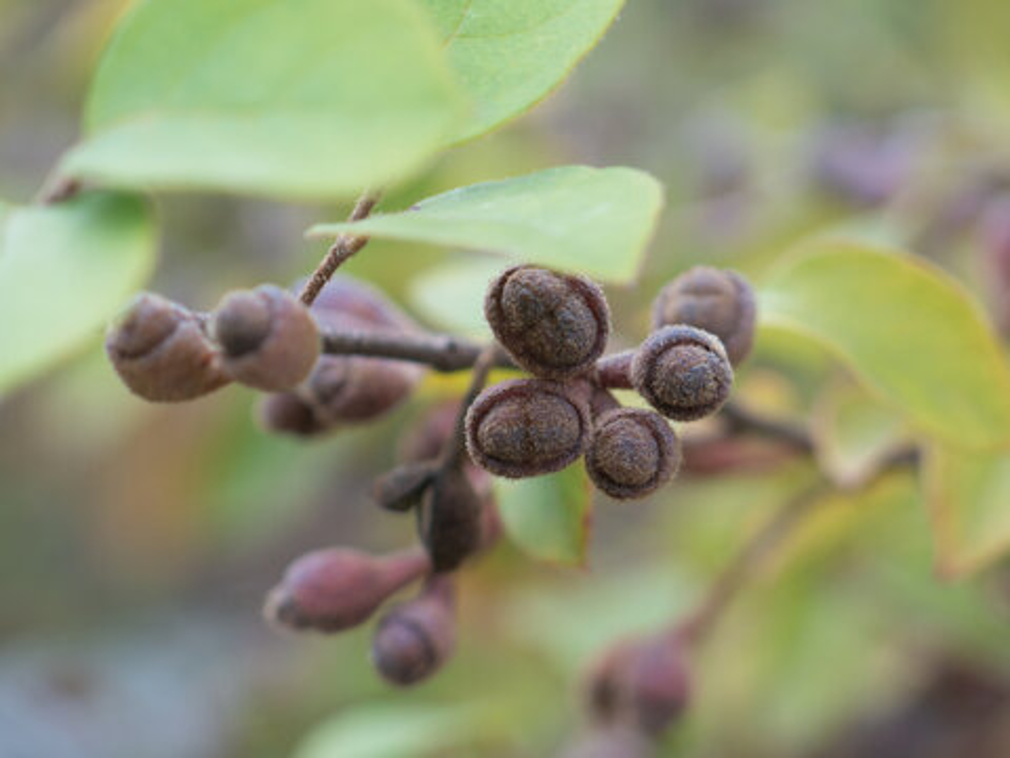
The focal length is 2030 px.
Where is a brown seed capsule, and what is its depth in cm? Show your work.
Location: (339, 588)
Opposite edges: (264, 611), (428, 561)
Size in the image = √((428 − 264)² + (611 − 561)²) = 171 px
Real size ≈ 1.3 cm
Depth = focal length × real size / size in the image = 2030 × 1.3 / 171 = 15.4 cm
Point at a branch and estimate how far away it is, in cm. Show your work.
Location: (409, 348)
Opposite edges: (322, 340), (514, 365)
Size in the image = √((514 − 322)² + (365 − 340)²) = 194 px
Real size ≈ 1.4 cm
Depth = focal length × real size / size in the image = 2030 × 1.4 / 194 = 14.6 cm
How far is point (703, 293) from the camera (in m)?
0.15
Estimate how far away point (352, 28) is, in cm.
11.8
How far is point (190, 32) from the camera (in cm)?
12.9
